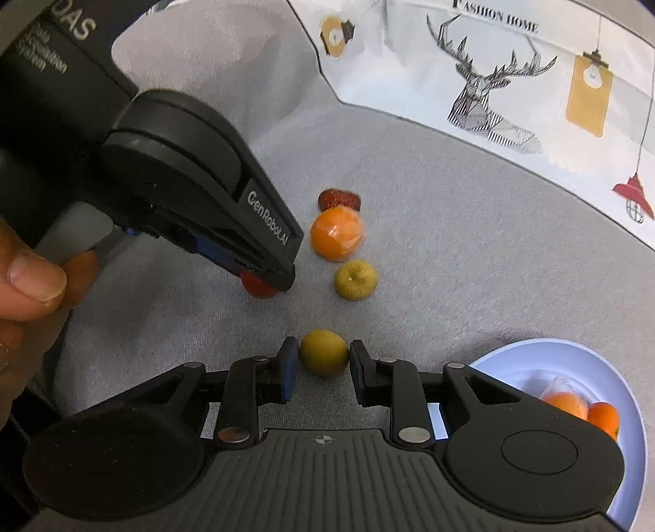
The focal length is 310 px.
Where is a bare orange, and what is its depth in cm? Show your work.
Position in the image: (337, 231)
Edges: (323, 256), (351, 209)
Span in pixels = √((351 - 323)² + (256 - 209)²) = 55 px
Physical span ≈ 3.9 cm
Distance = focal length × physical span / span in pixels = 310 × 3.9 / 55 = 22.0 cm
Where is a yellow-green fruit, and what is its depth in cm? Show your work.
Position in the image: (324, 350)
Edges: (324, 329), (324, 376)
Span in pixels = 376 - 329 = 47 px
Physical span ≈ 2.3 cm
Distance = focal length × physical span / span in pixels = 310 × 2.3 / 47 = 15.2 cm
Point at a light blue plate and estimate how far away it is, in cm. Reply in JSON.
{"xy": [528, 364], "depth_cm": 15.3}
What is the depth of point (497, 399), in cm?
7.1
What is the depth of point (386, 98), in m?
0.348
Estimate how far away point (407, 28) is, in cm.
33.2
